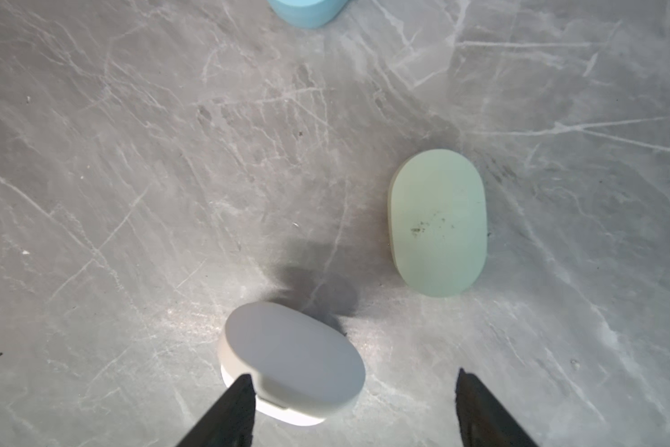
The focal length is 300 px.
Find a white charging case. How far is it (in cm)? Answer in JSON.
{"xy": [301, 361], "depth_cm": 11.7}
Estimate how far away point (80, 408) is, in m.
0.160
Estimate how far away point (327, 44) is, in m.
0.143
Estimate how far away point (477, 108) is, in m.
0.147
